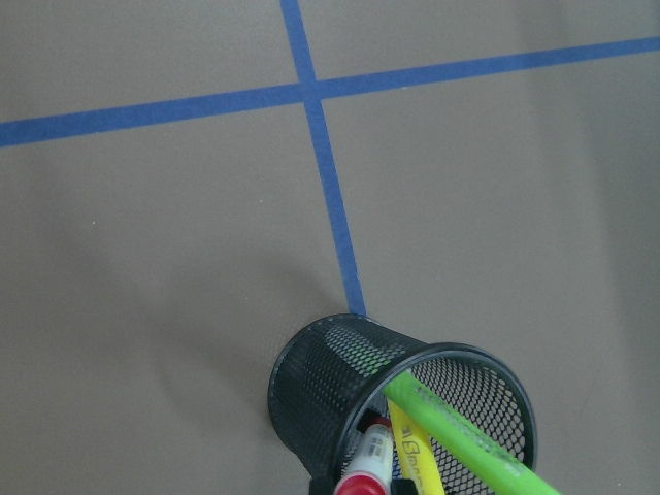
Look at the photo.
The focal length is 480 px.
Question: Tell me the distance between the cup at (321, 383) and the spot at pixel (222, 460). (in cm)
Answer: ~8.1 cm

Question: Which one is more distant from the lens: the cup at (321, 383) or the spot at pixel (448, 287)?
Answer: the spot at pixel (448, 287)

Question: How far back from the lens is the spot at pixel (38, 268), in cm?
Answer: ~21.1 cm

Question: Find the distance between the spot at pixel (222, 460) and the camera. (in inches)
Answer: ~9.6 in

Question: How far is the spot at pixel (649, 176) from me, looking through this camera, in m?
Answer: ~0.356 m

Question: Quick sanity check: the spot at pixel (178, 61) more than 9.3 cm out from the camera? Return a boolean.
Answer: true

